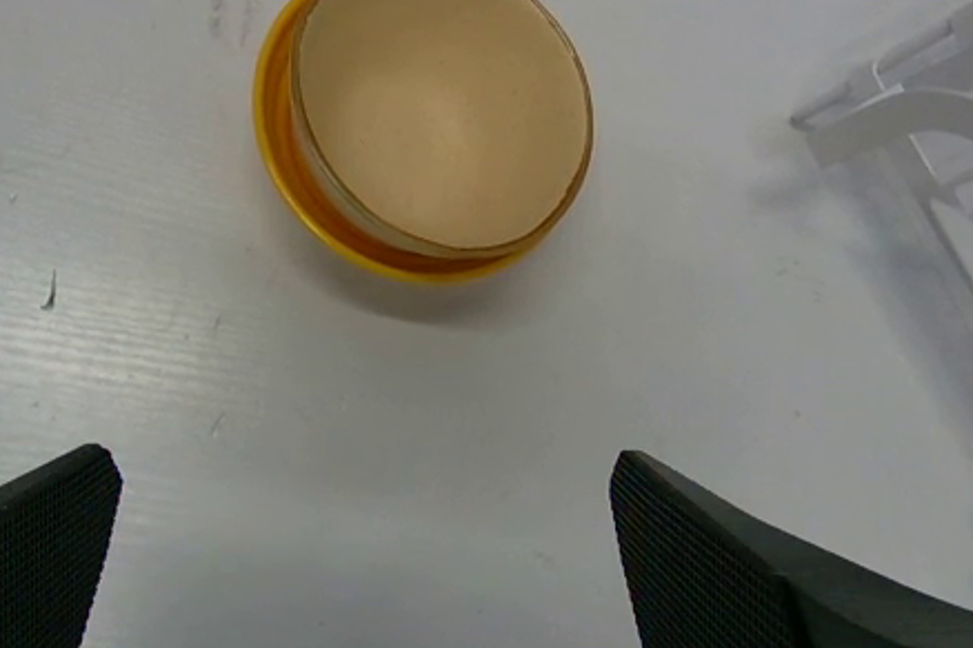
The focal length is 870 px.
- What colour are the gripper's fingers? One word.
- Black
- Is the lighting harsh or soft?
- Fairly soft, with faint shadows
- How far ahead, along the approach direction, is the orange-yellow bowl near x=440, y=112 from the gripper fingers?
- approximately 22.1 centimetres
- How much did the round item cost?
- Can't tell from the photo
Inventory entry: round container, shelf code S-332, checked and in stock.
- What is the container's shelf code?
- The container's shelf code is S-332.
